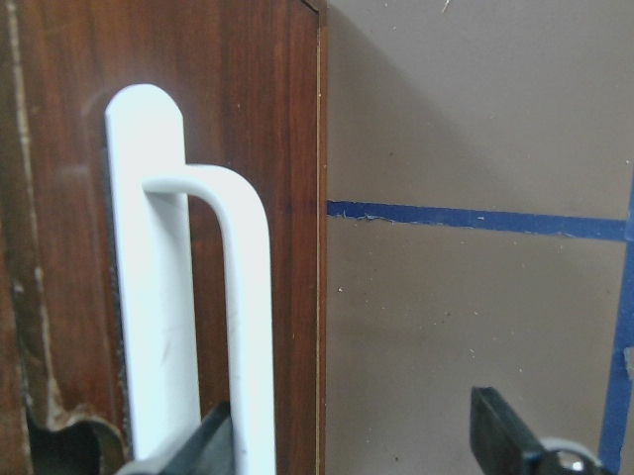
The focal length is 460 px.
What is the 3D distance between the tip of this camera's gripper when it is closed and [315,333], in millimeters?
117

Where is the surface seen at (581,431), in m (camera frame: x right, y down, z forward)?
(0.133, 0.098, 0.232)

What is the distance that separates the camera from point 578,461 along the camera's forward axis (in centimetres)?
10.2

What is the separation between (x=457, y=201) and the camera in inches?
9.65

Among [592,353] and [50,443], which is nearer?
[50,443]

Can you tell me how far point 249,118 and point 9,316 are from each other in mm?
121

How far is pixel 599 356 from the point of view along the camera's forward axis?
223 mm

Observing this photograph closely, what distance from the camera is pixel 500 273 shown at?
240 millimetres

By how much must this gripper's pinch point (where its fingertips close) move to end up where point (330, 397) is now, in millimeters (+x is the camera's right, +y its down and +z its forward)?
(-4, 46, 141)

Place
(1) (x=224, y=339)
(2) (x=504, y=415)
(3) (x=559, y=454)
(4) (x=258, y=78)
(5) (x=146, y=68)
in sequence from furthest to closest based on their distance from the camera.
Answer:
(4) (x=258, y=78)
(1) (x=224, y=339)
(5) (x=146, y=68)
(2) (x=504, y=415)
(3) (x=559, y=454)

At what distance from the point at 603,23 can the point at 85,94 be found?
21.4cm

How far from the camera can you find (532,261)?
0.232 metres

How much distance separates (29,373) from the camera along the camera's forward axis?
119 mm

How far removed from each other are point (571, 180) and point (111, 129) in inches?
7.85

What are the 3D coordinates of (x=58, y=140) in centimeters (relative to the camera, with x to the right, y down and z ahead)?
(-7.1, -2.7, 12.5)

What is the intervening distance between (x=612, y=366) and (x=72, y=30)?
0.259 m

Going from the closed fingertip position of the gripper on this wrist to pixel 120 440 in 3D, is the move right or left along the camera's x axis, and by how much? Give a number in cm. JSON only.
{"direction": "left", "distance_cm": 6.6}

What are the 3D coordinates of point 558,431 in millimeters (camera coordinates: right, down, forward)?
(124, 100, 237)

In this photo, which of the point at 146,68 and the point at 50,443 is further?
the point at 146,68

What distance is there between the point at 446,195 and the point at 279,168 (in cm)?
9.1

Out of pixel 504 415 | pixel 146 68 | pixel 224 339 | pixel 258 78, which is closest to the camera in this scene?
pixel 504 415

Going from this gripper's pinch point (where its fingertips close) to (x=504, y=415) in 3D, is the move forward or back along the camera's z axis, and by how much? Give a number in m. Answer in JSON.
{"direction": "back", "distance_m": 0.032}

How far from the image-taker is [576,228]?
0.722 ft

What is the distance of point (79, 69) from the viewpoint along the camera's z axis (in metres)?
0.129

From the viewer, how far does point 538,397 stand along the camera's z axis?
0.239 m

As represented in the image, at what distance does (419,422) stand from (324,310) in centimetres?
8.7

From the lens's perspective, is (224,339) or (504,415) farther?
(224,339)
